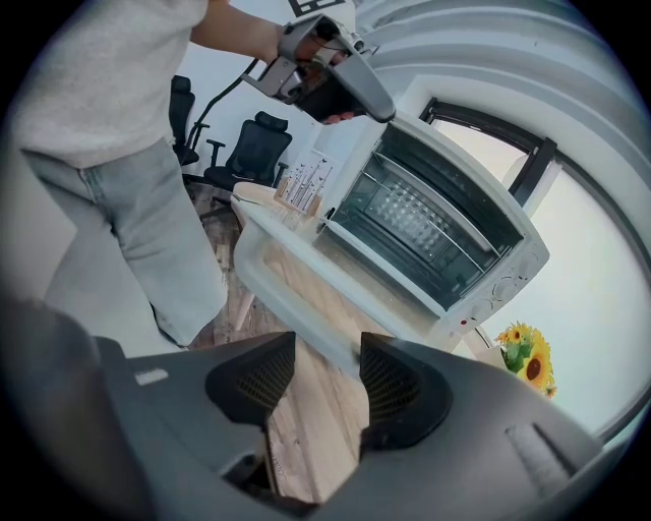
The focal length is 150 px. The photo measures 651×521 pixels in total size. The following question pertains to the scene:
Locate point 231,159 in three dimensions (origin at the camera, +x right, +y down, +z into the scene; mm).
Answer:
(-900, -931, 1148)

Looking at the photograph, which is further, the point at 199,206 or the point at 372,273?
the point at 199,206

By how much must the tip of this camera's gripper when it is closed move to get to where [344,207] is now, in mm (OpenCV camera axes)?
(44, -166, 219)

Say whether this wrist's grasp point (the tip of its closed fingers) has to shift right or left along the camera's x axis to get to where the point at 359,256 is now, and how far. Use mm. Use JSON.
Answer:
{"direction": "right", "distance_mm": 73}

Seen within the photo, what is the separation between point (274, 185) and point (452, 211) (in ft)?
4.514

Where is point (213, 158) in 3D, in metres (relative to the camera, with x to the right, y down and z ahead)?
(-0.899, -0.788, 0.908)

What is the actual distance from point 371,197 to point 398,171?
0.789ft

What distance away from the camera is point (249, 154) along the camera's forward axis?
1.195 m

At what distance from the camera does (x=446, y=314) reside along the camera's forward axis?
26.0 centimetres

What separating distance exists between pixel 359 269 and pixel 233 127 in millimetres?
1984

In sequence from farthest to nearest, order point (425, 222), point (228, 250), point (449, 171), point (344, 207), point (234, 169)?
point (234, 169) → point (228, 250) → point (425, 222) → point (344, 207) → point (449, 171)

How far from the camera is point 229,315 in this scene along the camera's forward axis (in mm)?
749

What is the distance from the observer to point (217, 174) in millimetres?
890

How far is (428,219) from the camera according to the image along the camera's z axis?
41.8 cm

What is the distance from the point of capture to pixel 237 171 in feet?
3.998

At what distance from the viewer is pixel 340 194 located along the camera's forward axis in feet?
0.917

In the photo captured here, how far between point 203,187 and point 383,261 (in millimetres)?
2075

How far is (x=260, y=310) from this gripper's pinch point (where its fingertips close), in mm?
892

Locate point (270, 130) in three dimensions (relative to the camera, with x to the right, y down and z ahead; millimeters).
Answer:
(-579, -1288, 1225)

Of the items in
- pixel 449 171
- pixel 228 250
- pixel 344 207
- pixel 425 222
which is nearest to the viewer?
pixel 449 171

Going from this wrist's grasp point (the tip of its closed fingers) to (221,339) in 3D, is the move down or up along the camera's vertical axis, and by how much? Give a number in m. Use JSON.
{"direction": "down", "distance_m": 0.366}

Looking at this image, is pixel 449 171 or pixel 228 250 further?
pixel 228 250

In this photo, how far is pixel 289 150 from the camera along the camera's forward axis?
150.2 centimetres

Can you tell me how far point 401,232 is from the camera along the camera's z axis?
472mm

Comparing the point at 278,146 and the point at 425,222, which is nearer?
the point at 425,222

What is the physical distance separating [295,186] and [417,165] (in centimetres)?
25.5

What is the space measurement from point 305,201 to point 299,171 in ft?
0.238
